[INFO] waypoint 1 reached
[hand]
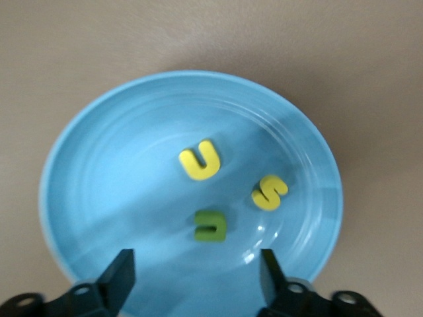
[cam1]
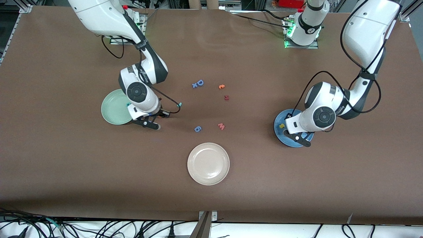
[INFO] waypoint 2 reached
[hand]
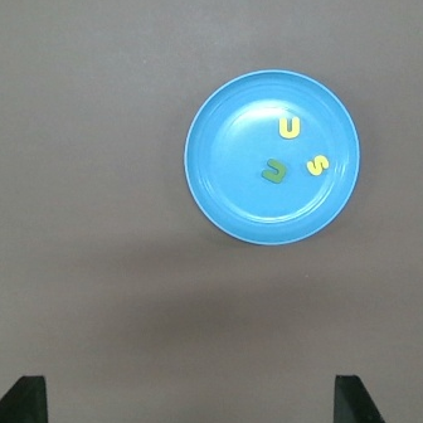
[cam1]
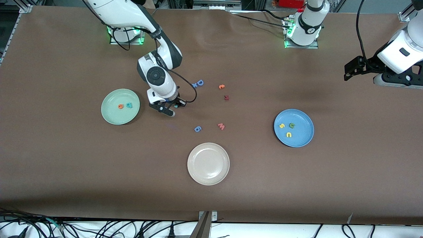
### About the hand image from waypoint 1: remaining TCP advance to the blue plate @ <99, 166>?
0.010 meters.

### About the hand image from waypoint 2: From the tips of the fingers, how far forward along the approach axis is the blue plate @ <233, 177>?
0.411 meters.

